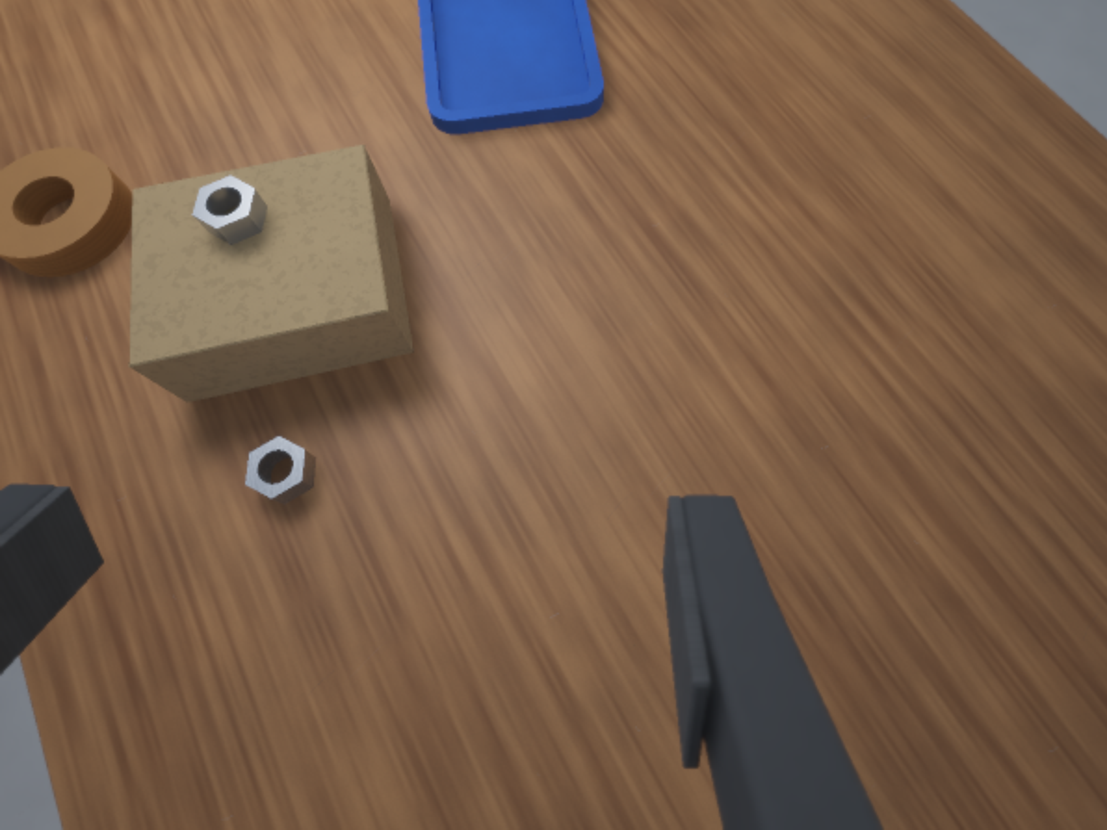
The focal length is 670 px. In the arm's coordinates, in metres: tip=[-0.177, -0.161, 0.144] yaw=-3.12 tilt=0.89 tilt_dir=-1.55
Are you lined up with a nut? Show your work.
Nut: at (266, 465)
Going straight down, the gripper lands at: (505, 602)
Gap right in the image ≈ -0.116 m
Gap up in the image ≈ 0.060 m
Image right, in the arm's axes = (cos(yaw), sin(yaw)) = (cos(-3.12), sin(-3.12)) = (-1.000, -0.022)
Image up, in the arm's axes = (-sin(yaw), cos(yaw)) = (0.022, -1.000)
Move = gap right * image right + gap up * image up = -0.116 * (-1.000, -0.022) + 0.060 * (0.022, -1.000) = (0.117, -0.057) m
Goal = tip + move = (-0.177, -0.161) + (0.117, -0.057) = (-0.060, -0.218) m
Distance to move = sqrt(0.117^2 + (-0.057)^2) = 0.130 m
Lined up (within 0.02 m)? 0.130 >= 0.02, so no
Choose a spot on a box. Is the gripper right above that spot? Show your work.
Box: at (268, 279)
Going straight down, the gripper lands at: (505, 602)
Gap right in the image ≈ -0.112 m
Gap up in the image ≈ 0.136 m
Image right, in the arm's axes = (cos(yaw), sin(yaw)) = (cos(-3.12), sin(-3.12)) = (-1.000, -0.022)
Image up, in the arm's axes = (-sin(yaw), cos(yaw)) = (0.022, -1.000)
Move = gap right * image right + gap up * image up = -0.112 * (-1.000, -0.022) + 0.136 * (0.022, -1.000) = (0.115, -0.134) m
Goal = tip + move = (-0.177, -0.161) + (0.115, -0.134) = (-0.062, -0.295) m
Distance to move = sqrt(0.115^2 + (-0.134)^2) = 0.177 m
Lined up (within 0.02 m)? 0.177 >= 0.02, so no
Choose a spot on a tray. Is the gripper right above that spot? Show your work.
Tray: at (506, 38)
Going straight down, the gripper lands at: (505, 602)
Gap right in the image ≈ -0.022 m
Gap up in the image ≈ 0.339 m
Image right, in the arm's axes = (cos(yaw), sin(yaw)) = (cos(-3.12), sin(-3.12)) = (-1.000, -0.022)
Image up, in the arm's axes = (-sin(yaw), cos(yaw)) = (0.022, -1.000)
Move = gap right * image right + gap up * image up = -0.022 * (-1.000, -0.022) + 0.339 * (0.022, -1.000) = (0.029, -0.339) m
Goal = tip + move = (-0.177, -0.161) + (0.029, -0.339) = (-0.148, -0.500) m
Distance to move = sqrt(0.029^2 + (-0.339)^2) = 0.340 m
Lined up (within 0.02 m)? 0.340 >= 0.02, so no
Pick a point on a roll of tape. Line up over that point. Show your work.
Roll of tape: at (73, 233)
Going straight down, the gripper lands at: (505, 602)
Gap right in the image ≈ -0.236 m
Gap up in the image ≈ 0.180 m
Image right, in the arm's axes = (cos(yaw), sin(yaw)) = (cos(-3.12), sin(-3.12)) = (-1.000, -0.022)
Image up, in the arm's axes = (-sin(yaw), cos(yaw)) = (0.022, -1.000)
Move = gap right * image right + gap up * image up = -0.236 * (-1.000, -0.022) + 0.180 * (0.022, -1.000) = (0.240, -0.175) m
Goal = tip + move = (-0.177, -0.161) + (0.240, -0.175) = (0.063, -0.336) m
Distance to move = sqrt(0.240^2 + (-0.175)^2) = 0.297 m
Lined up before the move (within 0.02 m)? 0.297 >= 0.02, so no
